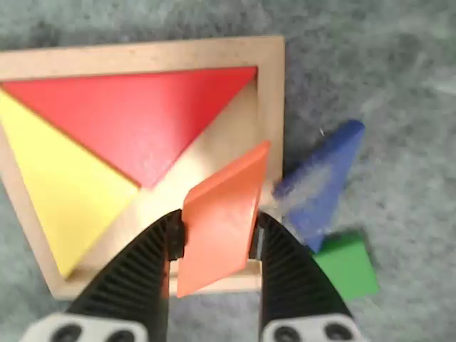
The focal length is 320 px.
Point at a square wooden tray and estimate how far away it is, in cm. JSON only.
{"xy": [252, 117], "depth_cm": 13.7}
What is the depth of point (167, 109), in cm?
13.1
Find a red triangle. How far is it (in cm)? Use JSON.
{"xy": [137, 120], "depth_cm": 13.3}
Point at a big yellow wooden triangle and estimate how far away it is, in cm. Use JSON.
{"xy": [78, 194], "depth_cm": 15.0}
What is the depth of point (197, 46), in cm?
12.0
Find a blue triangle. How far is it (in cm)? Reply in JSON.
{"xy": [309, 215], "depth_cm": 15.6}
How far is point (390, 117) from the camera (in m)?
0.142
